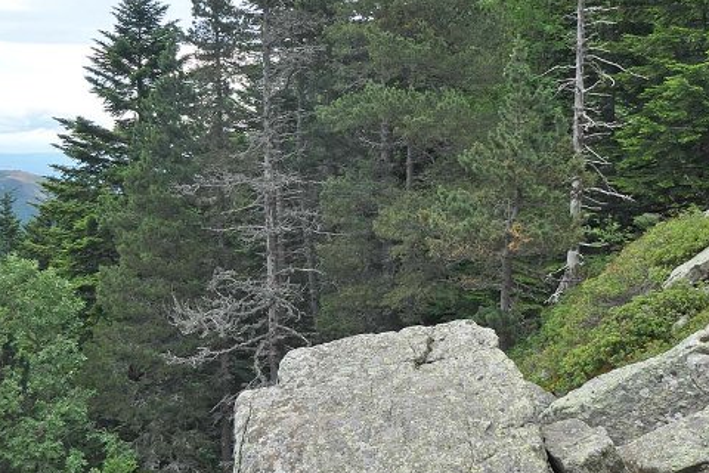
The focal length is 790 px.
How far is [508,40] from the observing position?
91.2 feet

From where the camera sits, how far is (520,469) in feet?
23.1

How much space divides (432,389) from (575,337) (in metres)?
7.67

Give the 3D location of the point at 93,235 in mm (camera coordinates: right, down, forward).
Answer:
(-12351, -80, 36869)

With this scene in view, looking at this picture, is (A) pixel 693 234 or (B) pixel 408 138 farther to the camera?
(B) pixel 408 138

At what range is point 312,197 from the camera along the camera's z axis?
30.7 m

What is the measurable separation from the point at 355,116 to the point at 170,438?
47.1 ft

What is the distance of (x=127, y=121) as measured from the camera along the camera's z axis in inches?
1574

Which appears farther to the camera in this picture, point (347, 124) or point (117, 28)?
point (117, 28)

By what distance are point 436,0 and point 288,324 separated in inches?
499

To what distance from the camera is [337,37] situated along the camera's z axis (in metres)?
26.2

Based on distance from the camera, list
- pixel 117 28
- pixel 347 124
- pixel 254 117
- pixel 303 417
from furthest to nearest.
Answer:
pixel 117 28 > pixel 254 117 > pixel 347 124 > pixel 303 417

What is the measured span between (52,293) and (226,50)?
11014 mm

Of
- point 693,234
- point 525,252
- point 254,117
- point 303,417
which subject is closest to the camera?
point 303,417

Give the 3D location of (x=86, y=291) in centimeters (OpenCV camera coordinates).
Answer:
(-1267, 256, 3682)

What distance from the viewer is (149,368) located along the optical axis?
94.5ft

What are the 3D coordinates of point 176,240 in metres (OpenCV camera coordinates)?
(-6.54, 0.10, 28.64)

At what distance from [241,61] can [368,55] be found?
6282 millimetres

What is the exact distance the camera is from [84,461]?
26.2 meters

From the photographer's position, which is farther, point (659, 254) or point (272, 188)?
point (272, 188)

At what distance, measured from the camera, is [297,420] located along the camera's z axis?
7828 millimetres

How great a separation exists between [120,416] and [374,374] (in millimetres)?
22791

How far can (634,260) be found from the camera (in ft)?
59.7
